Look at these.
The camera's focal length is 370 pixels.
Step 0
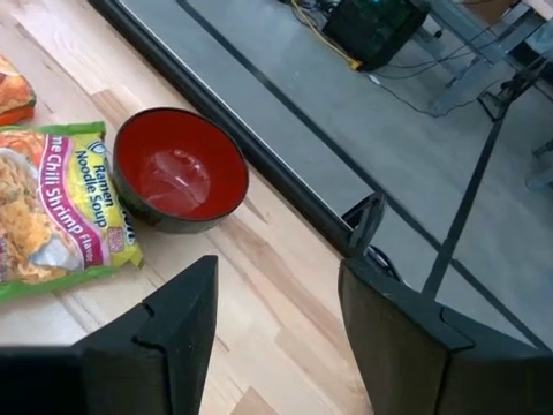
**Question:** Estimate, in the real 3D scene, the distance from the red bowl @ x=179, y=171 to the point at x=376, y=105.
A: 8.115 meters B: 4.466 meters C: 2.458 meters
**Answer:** C

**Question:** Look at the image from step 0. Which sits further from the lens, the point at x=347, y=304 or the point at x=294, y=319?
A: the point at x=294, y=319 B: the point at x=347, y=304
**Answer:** A

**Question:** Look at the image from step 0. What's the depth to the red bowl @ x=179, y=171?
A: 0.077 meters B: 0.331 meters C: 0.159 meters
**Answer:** B

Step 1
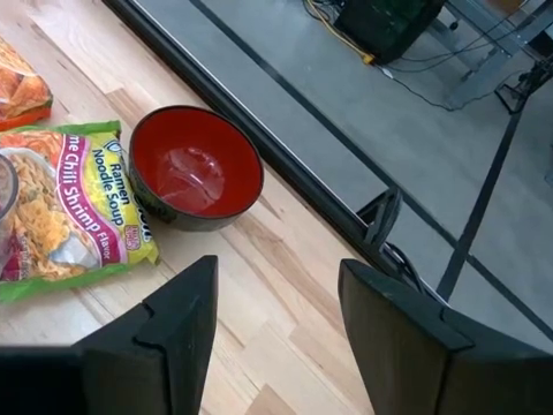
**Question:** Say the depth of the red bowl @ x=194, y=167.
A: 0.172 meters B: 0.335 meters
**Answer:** B

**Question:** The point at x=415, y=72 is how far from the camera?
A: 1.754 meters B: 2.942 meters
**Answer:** B

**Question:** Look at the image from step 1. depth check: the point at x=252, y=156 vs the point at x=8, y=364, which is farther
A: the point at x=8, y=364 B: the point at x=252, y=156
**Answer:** B

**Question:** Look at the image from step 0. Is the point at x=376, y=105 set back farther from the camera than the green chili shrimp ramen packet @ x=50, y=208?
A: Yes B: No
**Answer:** A

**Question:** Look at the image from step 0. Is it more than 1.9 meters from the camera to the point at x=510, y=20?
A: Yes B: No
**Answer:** A

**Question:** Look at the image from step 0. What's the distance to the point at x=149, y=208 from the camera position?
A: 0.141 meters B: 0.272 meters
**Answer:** B

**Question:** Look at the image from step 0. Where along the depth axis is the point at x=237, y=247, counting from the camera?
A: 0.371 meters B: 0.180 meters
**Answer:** A

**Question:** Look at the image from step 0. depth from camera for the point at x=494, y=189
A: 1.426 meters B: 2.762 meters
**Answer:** B

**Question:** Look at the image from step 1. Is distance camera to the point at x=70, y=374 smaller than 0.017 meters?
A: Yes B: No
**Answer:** B

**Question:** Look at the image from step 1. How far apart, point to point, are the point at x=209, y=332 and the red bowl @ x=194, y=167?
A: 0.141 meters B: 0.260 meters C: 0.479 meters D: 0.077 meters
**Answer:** B

